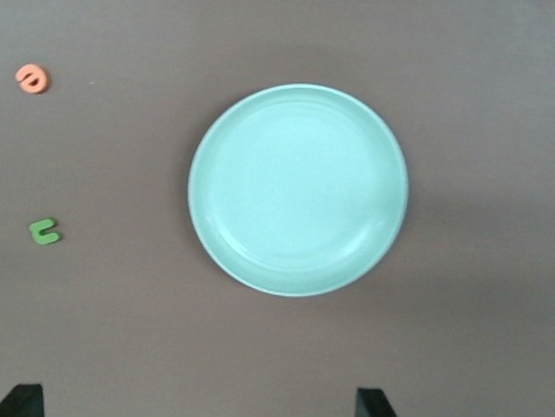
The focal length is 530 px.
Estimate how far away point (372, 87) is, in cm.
48.6
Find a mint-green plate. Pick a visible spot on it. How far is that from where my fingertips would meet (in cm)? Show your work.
Where the fingertips would meet: at (204, 399), depth ≈ 16.4 cm
Mint-green plate: at (298, 191), depth ≈ 50.3 cm
Ahead = object depth - fingertip depth = 50.3 - 16.4 = 33.9 cm
Right of the fingertips ≈ 6.7 cm
Down from the fingertips ≈ -7.4 cm
Distance = sqrt(ahead^2 + right^2 + down^2) = sqrt(33.9^2 + 6.7^2 + (-7.4)^2) = 35.3 cm
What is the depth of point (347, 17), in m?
0.473
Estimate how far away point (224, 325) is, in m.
0.541
